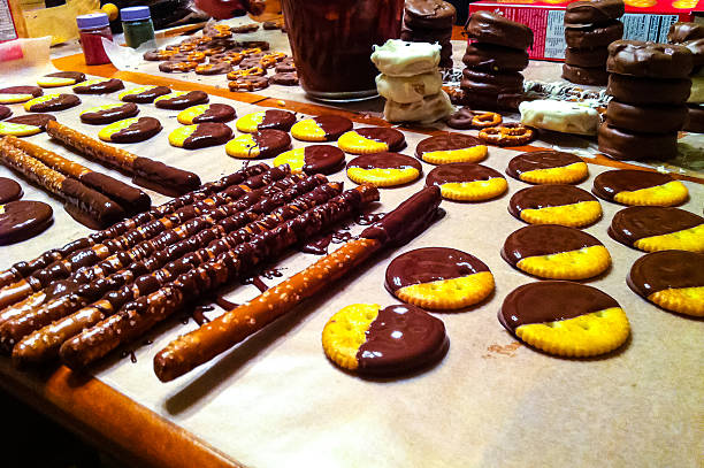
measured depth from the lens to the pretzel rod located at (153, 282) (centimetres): 39.6
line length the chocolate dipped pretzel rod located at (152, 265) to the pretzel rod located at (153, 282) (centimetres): 1.7
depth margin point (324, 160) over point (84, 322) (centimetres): 16.9
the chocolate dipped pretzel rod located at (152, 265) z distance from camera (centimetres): 41.1
